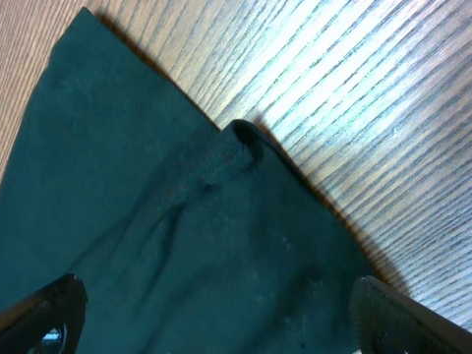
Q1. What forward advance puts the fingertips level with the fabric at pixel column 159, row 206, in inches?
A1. 4.5 inches more.

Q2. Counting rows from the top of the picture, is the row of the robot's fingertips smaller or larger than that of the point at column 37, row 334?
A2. The row number is smaller for the robot's fingertips.

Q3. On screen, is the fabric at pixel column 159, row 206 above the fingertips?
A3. Yes.

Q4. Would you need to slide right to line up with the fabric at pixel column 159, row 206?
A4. No.

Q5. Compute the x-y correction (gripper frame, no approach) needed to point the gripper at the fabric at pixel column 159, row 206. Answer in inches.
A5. The gripper should go 1.6 inches left and 1.4 inches down.

